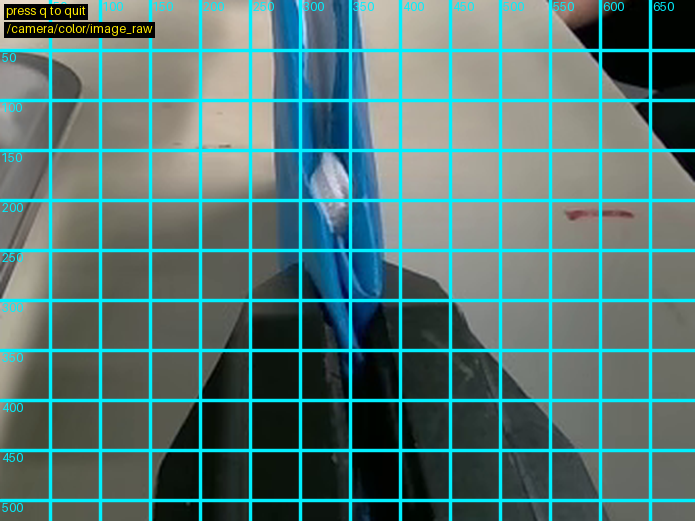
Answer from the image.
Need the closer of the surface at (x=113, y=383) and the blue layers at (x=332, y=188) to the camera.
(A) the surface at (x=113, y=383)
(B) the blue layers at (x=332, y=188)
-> B
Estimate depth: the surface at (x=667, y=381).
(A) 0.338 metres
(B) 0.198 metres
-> B
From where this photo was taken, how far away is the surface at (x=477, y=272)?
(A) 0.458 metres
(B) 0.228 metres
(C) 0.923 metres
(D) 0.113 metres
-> B
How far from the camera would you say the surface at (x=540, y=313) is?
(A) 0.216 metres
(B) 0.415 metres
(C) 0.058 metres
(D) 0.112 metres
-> A
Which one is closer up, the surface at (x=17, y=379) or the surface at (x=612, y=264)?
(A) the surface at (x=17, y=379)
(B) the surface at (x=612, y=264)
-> A
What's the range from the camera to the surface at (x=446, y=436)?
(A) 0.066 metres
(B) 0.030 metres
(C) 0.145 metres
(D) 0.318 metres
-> A
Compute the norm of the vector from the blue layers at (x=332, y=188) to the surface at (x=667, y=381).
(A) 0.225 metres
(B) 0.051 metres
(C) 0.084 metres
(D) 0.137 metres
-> D
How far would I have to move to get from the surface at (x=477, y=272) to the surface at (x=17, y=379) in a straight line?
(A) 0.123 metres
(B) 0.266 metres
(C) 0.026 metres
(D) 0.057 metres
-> A
